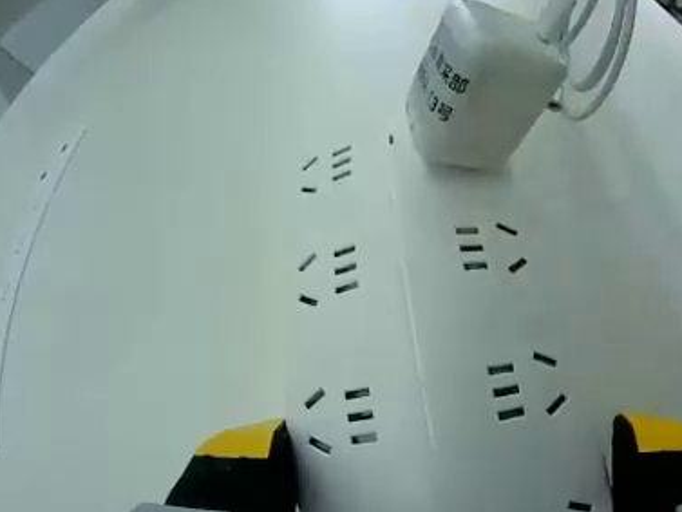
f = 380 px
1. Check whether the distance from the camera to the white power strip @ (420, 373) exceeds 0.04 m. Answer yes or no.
Yes
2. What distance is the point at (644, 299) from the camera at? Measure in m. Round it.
The camera is 0.11 m from the point at (644, 299).
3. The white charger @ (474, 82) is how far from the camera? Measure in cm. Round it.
9 cm or so.
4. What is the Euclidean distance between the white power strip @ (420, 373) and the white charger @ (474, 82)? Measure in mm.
They're about 79 mm apart.
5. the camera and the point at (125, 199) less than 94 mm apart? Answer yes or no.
No
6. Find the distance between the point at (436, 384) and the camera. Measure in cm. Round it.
Somewhere near 9 cm.
